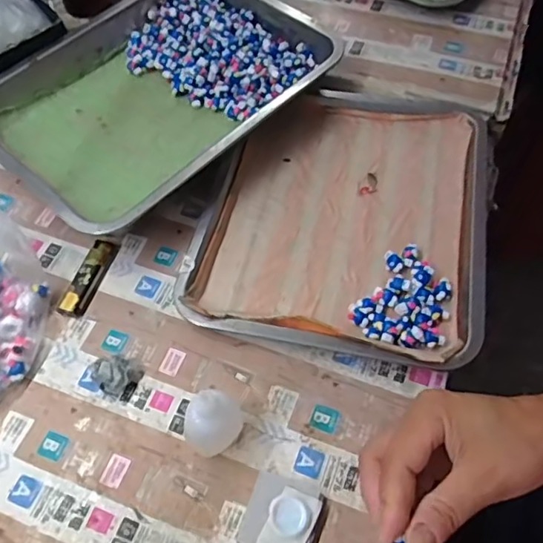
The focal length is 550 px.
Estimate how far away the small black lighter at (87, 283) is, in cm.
51.4
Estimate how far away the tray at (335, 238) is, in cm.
53.6
